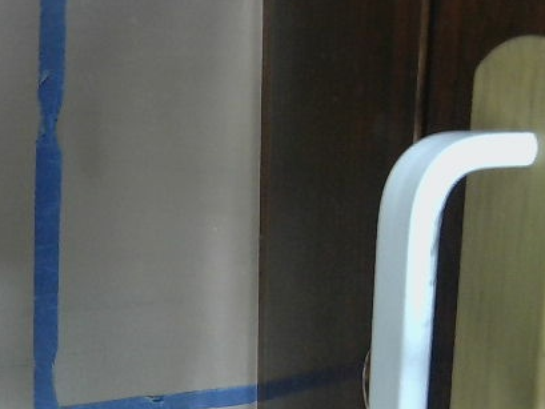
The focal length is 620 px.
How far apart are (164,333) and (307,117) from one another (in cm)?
12.0

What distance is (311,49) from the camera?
0.241 m

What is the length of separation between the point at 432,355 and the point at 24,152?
17.4 centimetres

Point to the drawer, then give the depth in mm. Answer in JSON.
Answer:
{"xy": [333, 232], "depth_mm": 231}

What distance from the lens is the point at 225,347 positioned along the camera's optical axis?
298 millimetres

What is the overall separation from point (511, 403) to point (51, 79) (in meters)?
0.202

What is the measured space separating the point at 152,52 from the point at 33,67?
0.049m

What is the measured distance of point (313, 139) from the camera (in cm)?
24.2

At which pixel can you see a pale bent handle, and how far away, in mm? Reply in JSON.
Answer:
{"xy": [408, 339], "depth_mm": 137}

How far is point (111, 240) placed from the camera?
0.267 m

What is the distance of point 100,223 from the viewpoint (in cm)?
26.4

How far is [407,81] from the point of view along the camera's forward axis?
18.6cm

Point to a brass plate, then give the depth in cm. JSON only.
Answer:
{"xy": [529, 299], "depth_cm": 14.5}

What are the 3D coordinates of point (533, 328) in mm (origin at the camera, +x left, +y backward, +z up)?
(-59, -144, -28)

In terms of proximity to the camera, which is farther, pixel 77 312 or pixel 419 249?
pixel 77 312

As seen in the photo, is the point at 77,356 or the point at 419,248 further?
the point at 77,356

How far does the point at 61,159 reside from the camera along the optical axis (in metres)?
0.253

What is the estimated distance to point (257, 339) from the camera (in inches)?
11.98

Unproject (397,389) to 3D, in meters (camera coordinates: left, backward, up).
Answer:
(-0.028, -0.139, -0.041)
